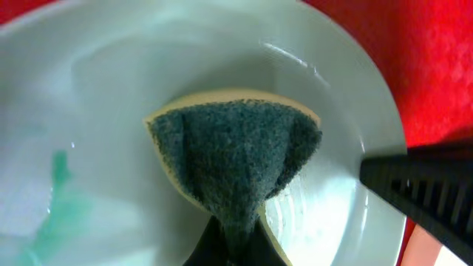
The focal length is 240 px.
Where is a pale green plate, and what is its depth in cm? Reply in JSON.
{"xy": [148, 59], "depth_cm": 8.5}
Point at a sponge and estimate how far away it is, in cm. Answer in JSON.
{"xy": [233, 148], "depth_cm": 7.5}
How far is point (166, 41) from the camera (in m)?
0.086
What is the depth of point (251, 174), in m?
0.076
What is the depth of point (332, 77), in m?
0.115
